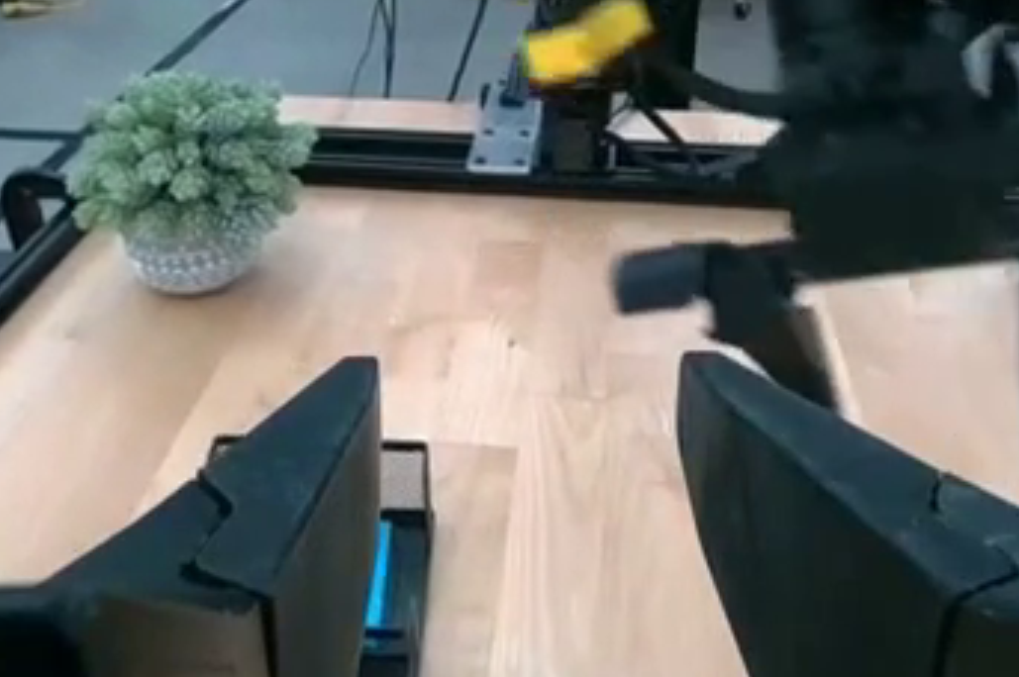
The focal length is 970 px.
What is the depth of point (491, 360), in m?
0.589
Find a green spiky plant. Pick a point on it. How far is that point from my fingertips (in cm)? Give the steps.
Where the fingertips would meet: pixel (530, 386), depth: about 11.0 cm
Green spiky plant: pixel (191, 146), depth: about 59.9 cm
Ahead = object depth - fingertip depth = 59.9 - 11.0 = 48.9 cm
Right of the fingertips: about -16.6 cm
Down from the fingertips: about -6.3 cm
Total distance = sqrt(ahead^2 + right^2 + down^2) = sqrt(48.9^2 + (-16.6)^2 + (-6.3)^2) = 52.0 cm
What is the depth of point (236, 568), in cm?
6.0
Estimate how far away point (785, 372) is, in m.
0.310
